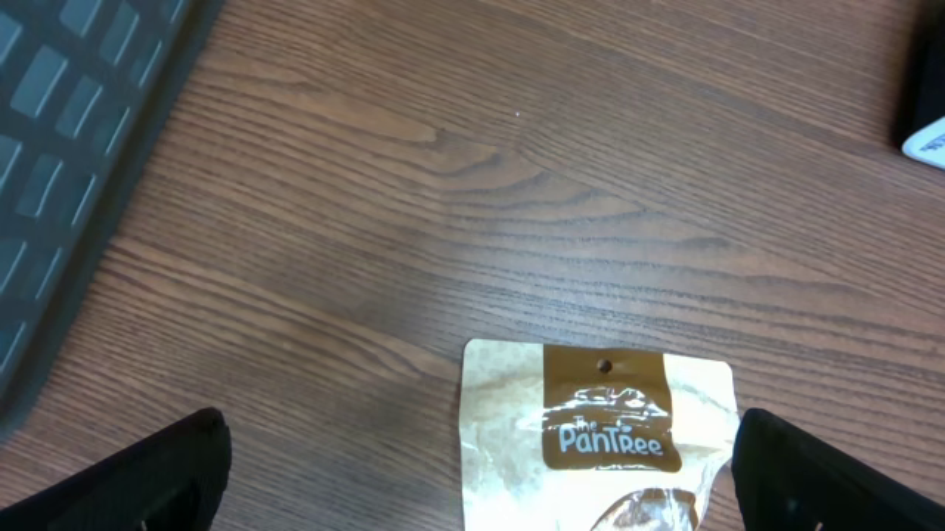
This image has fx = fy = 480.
Q: Work out how far left or right the brown pouch is from the claw. In mm, please.
A: right: 65 millimeters
Q: How far ahead along the tool axis is the brown pouch from the TCP? In mm, please.
A: around 114 millimeters
